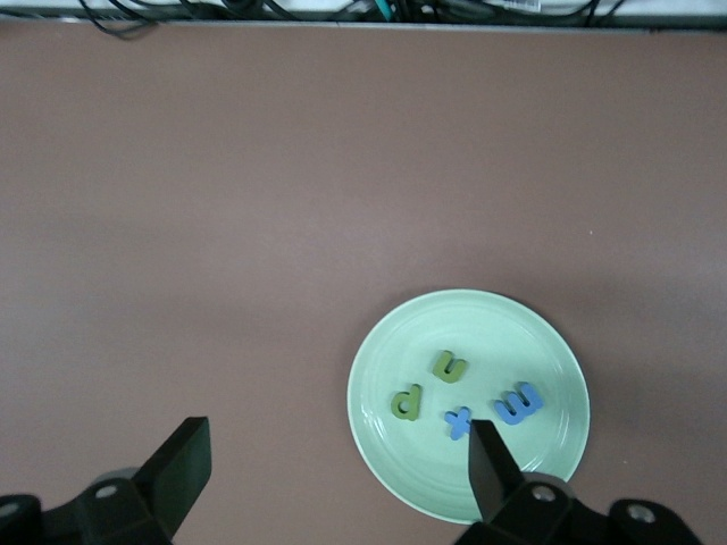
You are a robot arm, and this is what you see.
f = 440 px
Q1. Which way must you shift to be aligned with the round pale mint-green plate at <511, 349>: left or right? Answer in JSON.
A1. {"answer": "right"}

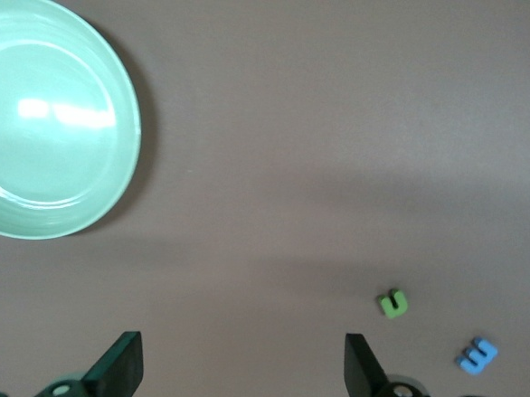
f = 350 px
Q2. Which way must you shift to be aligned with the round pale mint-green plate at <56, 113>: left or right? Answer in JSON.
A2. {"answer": "left"}

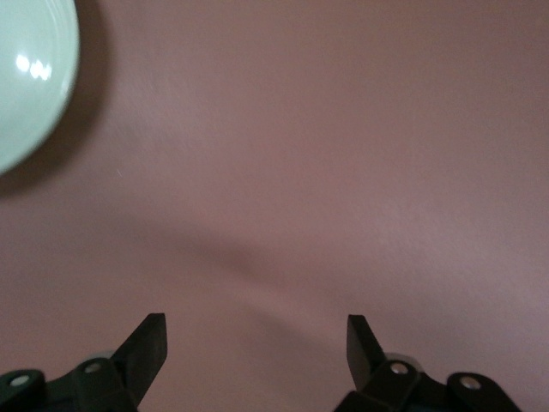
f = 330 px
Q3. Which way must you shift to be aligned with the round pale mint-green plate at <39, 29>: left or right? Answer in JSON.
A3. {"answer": "left"}

